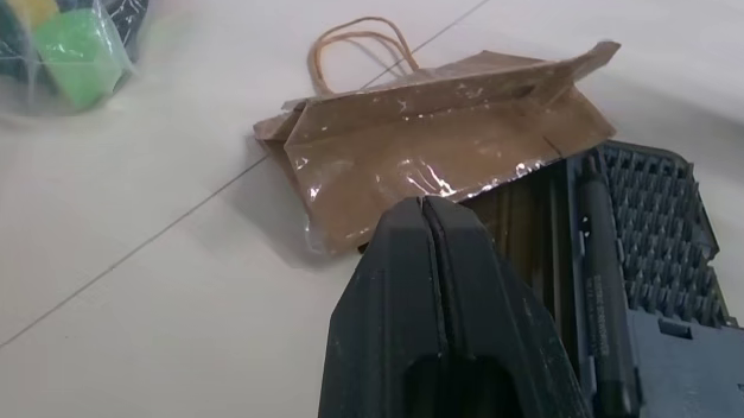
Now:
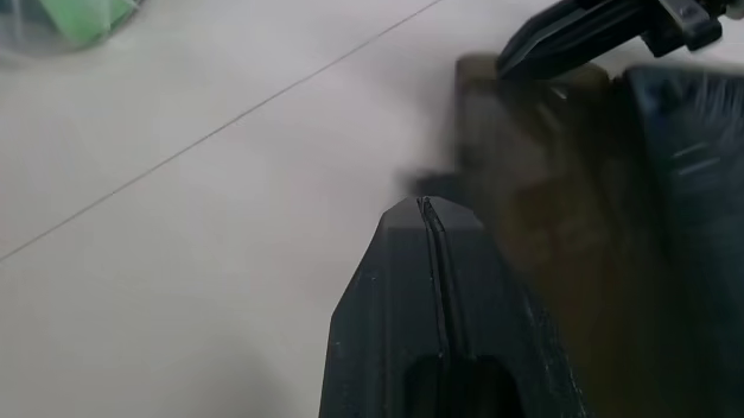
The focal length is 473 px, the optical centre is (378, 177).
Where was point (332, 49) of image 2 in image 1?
hidden
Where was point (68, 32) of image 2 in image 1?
[74, 99]
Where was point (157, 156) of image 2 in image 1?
[182, 214]
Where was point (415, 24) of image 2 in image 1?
[386, 85]
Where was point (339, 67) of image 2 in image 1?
hidden
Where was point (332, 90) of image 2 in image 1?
hidden
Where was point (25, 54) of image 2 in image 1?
[34, 118]
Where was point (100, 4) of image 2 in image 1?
[106, 73]
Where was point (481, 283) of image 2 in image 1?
on the gripper
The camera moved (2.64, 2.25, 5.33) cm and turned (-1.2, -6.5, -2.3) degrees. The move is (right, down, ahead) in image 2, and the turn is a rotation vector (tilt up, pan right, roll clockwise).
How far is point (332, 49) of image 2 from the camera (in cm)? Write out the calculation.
Same point in image 1: hidden, so can't triangulate
Depth by eye ≈ 29.4 cm
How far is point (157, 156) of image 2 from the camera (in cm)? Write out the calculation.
Same point in image 1: (182, 214)
Lens distortion: small
Corrected for the turn = (182, 214) rotated by (1.2, 6.5, 2.3) degrees = (241, 196)
Parallax in x = 241 − 157 = 84 px
Pixels from centre = 241 − 378 = -137 px
Depth = (focal length × move right − pixels from centre × move ahead) / parallax = (473 × 2.64 − (-137) × 5.33) / 84 = (1248.72 − (-730.21)) / 84 = 1978.93 / 84 = 23.6 cm
